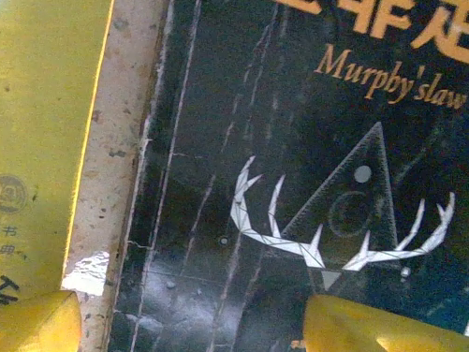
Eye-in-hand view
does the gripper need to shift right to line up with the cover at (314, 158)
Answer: yes
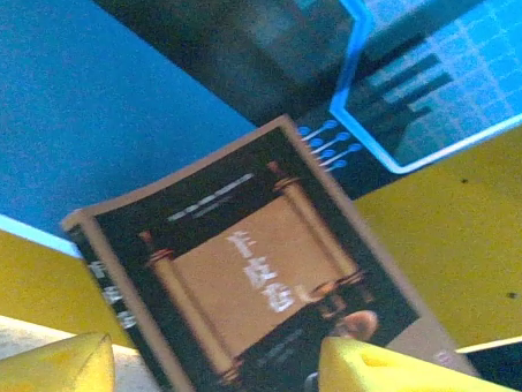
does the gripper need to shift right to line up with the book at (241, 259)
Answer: yes
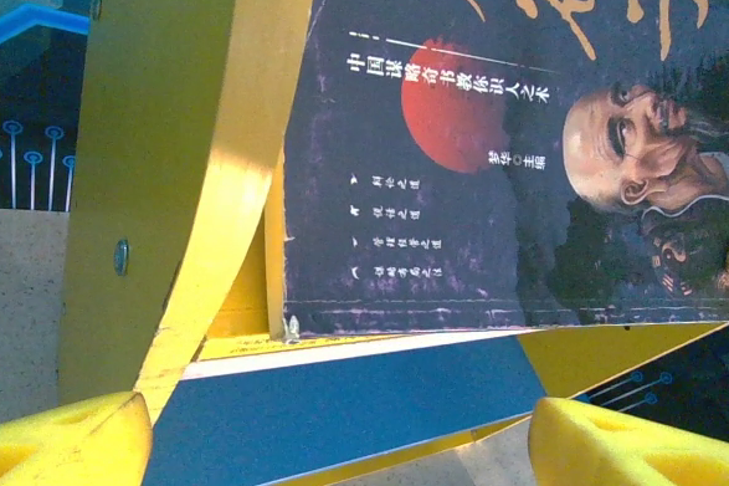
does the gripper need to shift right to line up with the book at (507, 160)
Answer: yes
